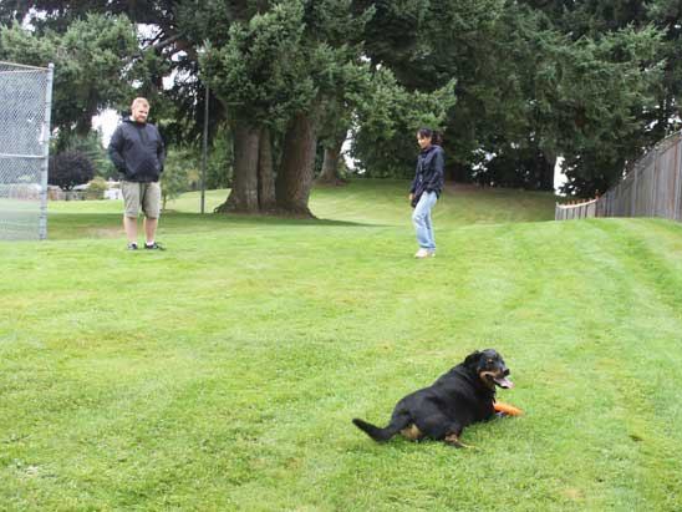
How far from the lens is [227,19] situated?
19.4m

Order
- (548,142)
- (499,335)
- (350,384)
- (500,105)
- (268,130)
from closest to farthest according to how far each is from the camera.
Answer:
(350,384), (499,335), (268,130), (500,105), (548,142)

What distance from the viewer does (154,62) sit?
19.4 metres

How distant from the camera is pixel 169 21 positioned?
22.4 m

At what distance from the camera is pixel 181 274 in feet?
28.9

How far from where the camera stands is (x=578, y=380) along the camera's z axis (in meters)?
5.46

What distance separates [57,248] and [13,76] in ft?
10.8

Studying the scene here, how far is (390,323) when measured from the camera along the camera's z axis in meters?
6.92

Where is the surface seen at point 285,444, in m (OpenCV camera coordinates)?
(-0.29, 0.98, 4.25)

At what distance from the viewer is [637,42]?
83.8ft

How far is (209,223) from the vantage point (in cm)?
1876

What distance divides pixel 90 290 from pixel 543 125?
25748 millimetres

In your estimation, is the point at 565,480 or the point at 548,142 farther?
the point at 548,142

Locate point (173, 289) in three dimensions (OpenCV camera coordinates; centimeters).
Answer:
(-163, 33, 792)

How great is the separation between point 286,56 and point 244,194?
20.2 ft

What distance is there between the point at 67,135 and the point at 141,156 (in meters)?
14.6

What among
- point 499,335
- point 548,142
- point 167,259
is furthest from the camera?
point 548,142

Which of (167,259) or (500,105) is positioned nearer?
(167,259)

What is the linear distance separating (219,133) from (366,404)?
90.8 ft

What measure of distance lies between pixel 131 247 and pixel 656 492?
812 centimetres

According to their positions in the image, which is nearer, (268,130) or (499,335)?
(499,335)

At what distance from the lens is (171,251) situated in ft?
35.6

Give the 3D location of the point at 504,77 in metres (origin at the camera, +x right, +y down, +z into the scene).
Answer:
(5.19, -5.65, 25.68)
